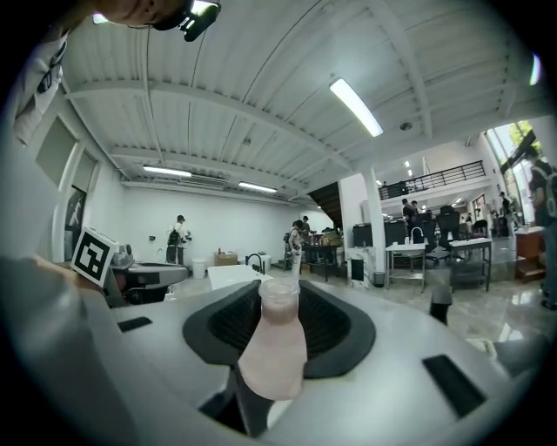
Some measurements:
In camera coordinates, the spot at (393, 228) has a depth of 2.630 m.
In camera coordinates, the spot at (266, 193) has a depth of 5.842 m.
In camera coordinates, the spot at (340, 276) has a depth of 3.493 m.
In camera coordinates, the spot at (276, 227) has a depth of 6.115 m.
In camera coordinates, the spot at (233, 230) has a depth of 5.060 m.
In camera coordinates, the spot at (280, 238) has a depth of 6.163 m.
